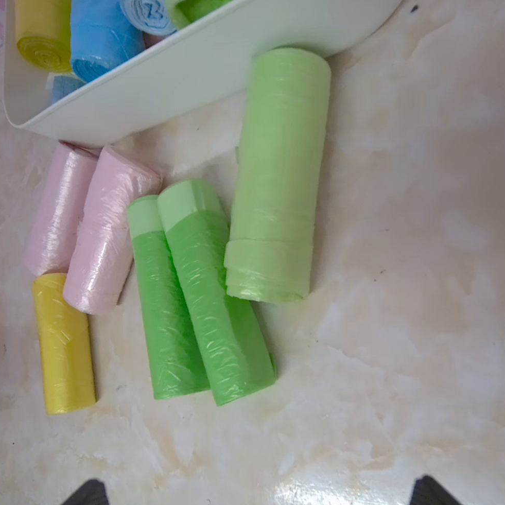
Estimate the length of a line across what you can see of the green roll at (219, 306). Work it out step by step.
Physical size ~ 14.4 cm
Edges: (179, 182), (248, 394)
Size in the image = sqrt((248 - 179)**2 + (394 - 182)**2) = 223 px
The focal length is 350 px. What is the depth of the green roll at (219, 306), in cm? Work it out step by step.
Distance from the camera = focal length * physical size / size in the image = 350 * 14.4 / 223 = 22.6 cm
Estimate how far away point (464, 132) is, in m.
0.18
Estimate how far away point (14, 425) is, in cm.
47.4
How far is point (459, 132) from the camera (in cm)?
18.5
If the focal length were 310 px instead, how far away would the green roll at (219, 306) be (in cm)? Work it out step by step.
Distance from the camera = focal length * physical size / size in the image = 310 * 14.4 / 223 = 20.0 cm
